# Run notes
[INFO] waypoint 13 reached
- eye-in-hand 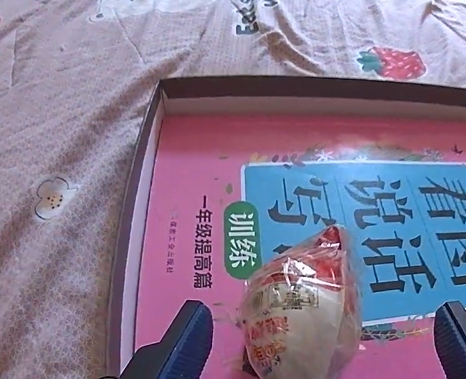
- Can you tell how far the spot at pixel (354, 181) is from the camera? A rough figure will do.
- 244 mm
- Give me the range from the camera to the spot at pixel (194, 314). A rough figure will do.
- 110 mm
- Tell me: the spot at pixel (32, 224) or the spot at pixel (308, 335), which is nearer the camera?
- the spot at pixel (308, 335)
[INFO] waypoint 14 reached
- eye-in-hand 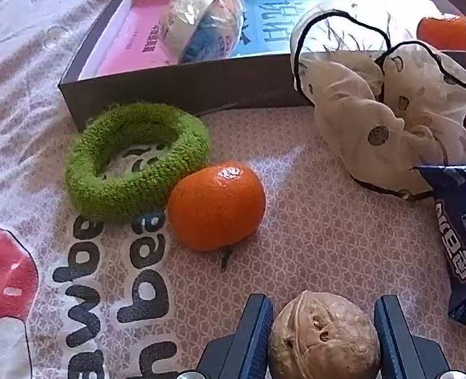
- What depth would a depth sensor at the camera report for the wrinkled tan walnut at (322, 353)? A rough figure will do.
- 92 mm
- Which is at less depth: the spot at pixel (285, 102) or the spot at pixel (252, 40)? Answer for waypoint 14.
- the spot at pixel (285, 102)
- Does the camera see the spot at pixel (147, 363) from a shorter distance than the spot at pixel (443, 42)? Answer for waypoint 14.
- yes
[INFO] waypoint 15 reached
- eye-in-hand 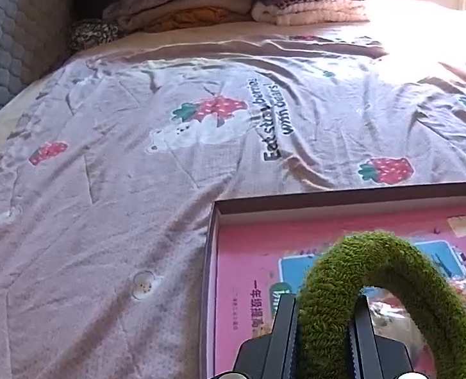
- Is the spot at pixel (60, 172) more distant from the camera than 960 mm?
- no
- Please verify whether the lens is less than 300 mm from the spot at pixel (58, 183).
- no
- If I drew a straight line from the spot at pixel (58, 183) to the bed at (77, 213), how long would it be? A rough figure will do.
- 81 mm
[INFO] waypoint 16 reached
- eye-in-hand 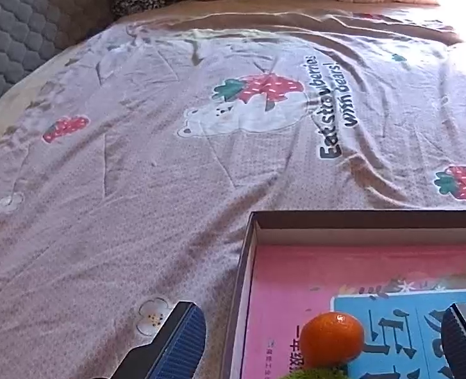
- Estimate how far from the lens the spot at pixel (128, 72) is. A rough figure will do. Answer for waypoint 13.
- 320 mm
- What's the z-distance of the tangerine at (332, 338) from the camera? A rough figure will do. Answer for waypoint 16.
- 205 mm
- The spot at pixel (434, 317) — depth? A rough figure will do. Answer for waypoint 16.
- 232 mm
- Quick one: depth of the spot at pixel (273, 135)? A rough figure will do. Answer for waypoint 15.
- 542 mm
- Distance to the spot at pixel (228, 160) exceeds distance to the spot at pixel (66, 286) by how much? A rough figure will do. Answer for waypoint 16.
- 107 mm
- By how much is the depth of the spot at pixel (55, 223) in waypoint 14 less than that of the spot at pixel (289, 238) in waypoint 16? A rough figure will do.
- 125 mm
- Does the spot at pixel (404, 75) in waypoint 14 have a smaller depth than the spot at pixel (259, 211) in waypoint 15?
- yes
